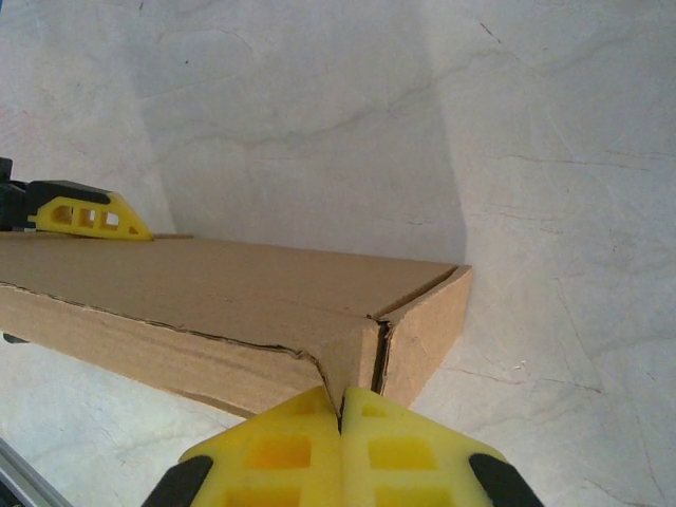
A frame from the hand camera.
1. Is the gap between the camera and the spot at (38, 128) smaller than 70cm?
Yes
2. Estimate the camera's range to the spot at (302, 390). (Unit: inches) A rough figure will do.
3in
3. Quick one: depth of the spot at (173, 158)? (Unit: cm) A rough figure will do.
33cm
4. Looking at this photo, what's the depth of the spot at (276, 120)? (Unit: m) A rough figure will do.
0.29m
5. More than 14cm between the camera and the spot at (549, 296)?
Yes
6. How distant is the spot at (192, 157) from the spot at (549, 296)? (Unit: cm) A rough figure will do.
26cm
